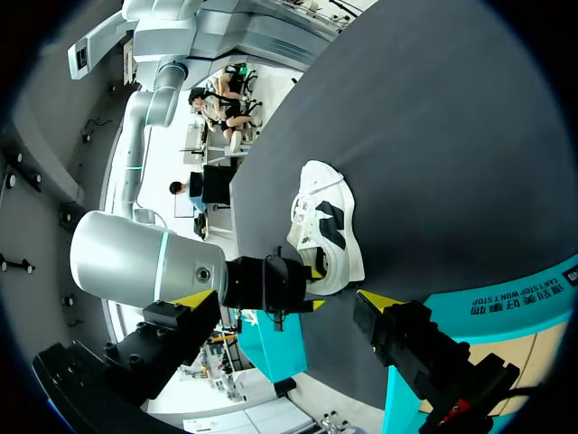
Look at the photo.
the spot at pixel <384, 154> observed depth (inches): 11.8
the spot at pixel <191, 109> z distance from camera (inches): 135.2
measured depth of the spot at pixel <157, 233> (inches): 7.1
